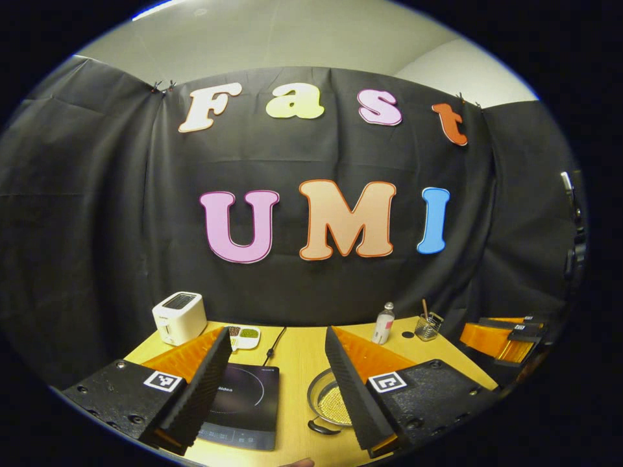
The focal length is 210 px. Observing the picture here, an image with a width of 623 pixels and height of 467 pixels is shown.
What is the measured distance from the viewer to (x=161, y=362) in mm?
67

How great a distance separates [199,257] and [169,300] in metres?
0.22

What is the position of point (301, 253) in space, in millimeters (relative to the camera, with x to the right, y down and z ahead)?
(-33, 75, 692)

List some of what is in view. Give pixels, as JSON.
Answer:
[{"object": "black induction cooktop", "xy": [244, 399]}]

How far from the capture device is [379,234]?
0.69 m

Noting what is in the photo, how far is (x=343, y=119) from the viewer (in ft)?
2.10

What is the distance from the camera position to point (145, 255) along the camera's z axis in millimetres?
669

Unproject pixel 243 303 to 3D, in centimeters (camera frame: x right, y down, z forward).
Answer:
(-25.5, 30.5, 72.0)

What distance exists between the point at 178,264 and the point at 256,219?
0.40 meters

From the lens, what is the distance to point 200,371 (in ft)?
0.23

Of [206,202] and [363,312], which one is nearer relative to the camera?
[206,202]

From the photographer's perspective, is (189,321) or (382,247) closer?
(189,321)

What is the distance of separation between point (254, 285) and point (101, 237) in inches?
26.85

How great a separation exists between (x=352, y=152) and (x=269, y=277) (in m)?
0.57

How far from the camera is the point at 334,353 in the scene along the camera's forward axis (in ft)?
0.38

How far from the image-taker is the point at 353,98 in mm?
630

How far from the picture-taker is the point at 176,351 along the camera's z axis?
0.08 m
